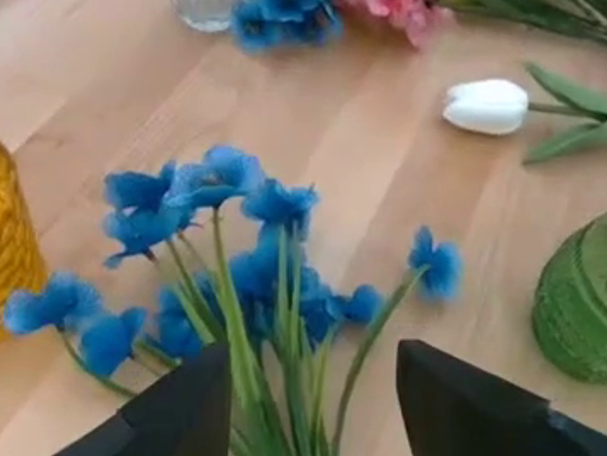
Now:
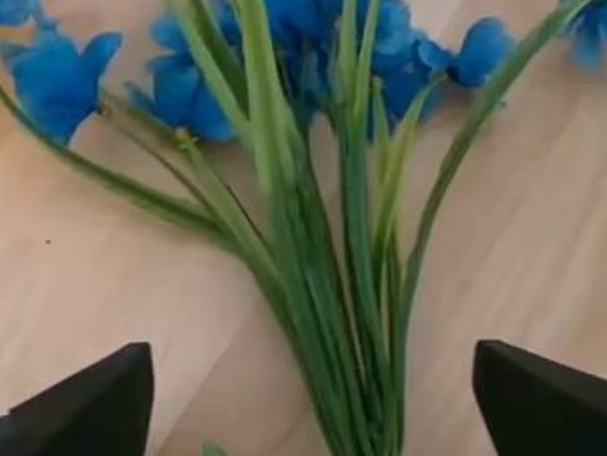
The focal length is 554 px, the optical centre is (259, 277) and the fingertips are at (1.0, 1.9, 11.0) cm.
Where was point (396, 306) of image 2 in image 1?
out of view
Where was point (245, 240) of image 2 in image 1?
[233, 440]
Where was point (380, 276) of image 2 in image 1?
[315, 451]
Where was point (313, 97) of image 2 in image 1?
[262, 331]
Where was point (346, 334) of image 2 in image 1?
out of view
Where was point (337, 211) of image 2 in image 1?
[285, 410]
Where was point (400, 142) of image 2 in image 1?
[321, 359]
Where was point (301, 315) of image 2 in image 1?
out of view
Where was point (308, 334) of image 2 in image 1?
out of view
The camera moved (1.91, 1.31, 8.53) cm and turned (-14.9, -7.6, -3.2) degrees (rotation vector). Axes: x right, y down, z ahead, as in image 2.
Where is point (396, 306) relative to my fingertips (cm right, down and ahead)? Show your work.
Same point in image 1: out of view, so can't triangulate
Depth by eye ~ 14.1 cm
Right of the camera = (x - centre x) * depth / focal length = (396 - 259) * 14.1 / 554 = 3.5 cm
Down from the camera = (y - centre y) * depth / focal length = (306 - 277) * 14.1 / 554 = 0.7 cm
From the fingertips = (right, down, depth) - fingertips = (3.5, 0.7, 14.1) - (1.0, 1.9, 11.0) = (2.5, -1.2, 3.1) cm
Would closing now pinch that exact spot? no
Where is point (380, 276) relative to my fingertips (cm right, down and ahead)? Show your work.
Same point in image 1: (315, 451)
Lens distortion: small
Corrected for the turn = (315, 451) rotated by (14.9, 7.6, 3.2) degrees = (381, 308)
Disparity in y = 308 - 276 = 32 px
Pixels from centre = 308 - 277 = 31 px
Depth = (focal length * move down - pixels from centre * move ahead) / disparity = (554 * 1.31 - 31 * 8.53) / 32 = (725.74 - 264.43) / 32 = 461.31 / 32 = 14.4 cm
Right of the camera = (x - centre x) * depth / focal length = (380 - 259) * 14.4 / 554 = 3.1 cm
Down from the camera = (y - centre y) * depth / focal length = (276 - 277) * 14.4 / 554 = 0.0 cm
From the fingertips = (right, down, depth) - fingertips = (3.1, 0.0, 14.4) - (1.0, 1.9, 11.0) = (2.1, -1.9, 3.4) cm
Would closing now pinch that exact spot? no
